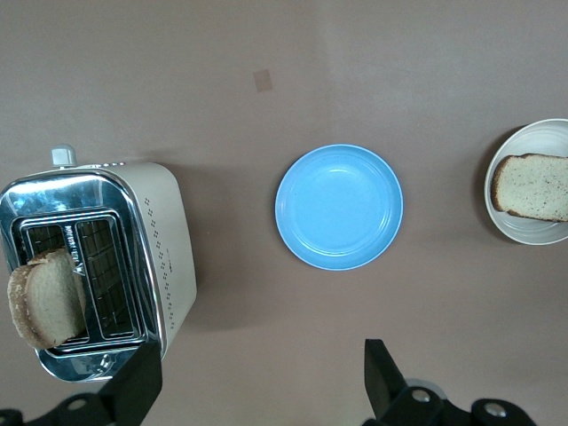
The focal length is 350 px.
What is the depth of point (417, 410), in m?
0.097
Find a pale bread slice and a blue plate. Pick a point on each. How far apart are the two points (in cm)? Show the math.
Pale bread slice: at (46, 295), depth ~ 35.7 cm
Blue plate: at (340, 194), depth ~ 54.5 cm
Offset across the image ~ 35.6 cm
Depth offset = 54.5 - 35.7 = 18.8 cm
Total distance = sqrt(offset across the image**2 + depth offset**2) = sqrt(35.6**2 + 18.8**2) = 40.3 cm
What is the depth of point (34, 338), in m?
0.349
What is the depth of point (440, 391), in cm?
62.8
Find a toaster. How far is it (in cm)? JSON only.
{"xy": [115, 213], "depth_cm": 36.5}
